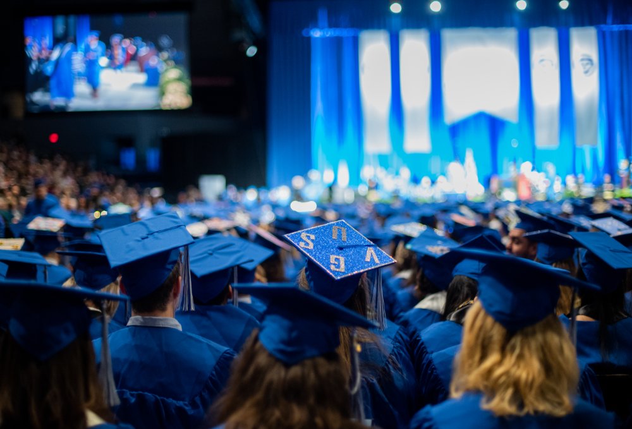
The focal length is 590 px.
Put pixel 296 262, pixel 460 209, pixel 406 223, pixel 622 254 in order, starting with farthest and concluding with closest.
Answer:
1. pixel 460 209
2. pixel 296 262
3. pixel 406 223
4. pixel 622 254

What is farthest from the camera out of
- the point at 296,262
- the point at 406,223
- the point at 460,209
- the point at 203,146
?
the point at 203,146

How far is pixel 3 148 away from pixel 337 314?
16926 mm

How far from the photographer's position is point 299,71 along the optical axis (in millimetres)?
19594

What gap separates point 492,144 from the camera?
19.9 meters

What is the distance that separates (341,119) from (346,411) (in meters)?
18.9

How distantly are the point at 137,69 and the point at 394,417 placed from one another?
1769 cm

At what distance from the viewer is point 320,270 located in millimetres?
2361

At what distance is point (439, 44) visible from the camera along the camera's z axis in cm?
1953

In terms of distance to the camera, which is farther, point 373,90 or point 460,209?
point 373,90

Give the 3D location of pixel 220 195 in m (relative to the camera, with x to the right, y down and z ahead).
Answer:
(-2.70, -0.54, 16.64)

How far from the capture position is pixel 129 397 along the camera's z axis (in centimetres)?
193

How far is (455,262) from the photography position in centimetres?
320

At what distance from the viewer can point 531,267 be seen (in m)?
1.64

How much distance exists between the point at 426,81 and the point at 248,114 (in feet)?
20.1

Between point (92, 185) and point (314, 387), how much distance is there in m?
14.9

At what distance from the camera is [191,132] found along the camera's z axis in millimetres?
19828

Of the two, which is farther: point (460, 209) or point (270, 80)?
point (270, 80)

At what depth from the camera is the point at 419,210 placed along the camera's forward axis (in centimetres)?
895

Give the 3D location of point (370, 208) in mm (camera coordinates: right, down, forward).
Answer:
(1141, -119, 12234)

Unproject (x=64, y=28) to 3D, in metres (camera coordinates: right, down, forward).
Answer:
(-7.67, -5.68, 17.86)

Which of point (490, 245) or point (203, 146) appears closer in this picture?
point (490, 245)

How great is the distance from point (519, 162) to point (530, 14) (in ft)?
16.1
